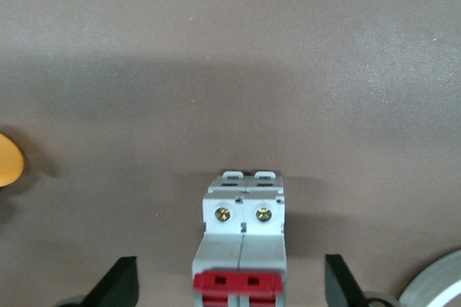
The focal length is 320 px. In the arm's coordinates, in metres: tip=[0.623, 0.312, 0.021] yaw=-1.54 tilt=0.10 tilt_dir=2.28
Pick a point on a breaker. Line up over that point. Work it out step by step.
Breaker: pixel (240, 264)
Spot straight below the gripper: (231, 261)
Gap right in the image ≈ 0.010 m
Gap up in the image ≈ 0.022 m
Image right, in the arm's axes = (cos(yaw), sin(yaw)) = (cos(-1.54), sin(-1.54)) = (0.031, -1.000)
Image up, in the arm's axes = (-sin(yaw), cos(yaw)) = (1.000, 0.031)
Move = gap right * image right + gap up * image up = 0.010 * (0.031, -1.000) + 0.022 * (1.000, 0.031) = (0.022, -0.009) m
Goal = tip + move = (0.623, 0.312) + (0.022, -0.009) = (0.645, 0.303) m
Length of the move = sqrt(0.022^2 + (-0.009)^2) = 0.024 m
Lined up before the move (within 0.02 m)? 0.024 >= 0.02, so no
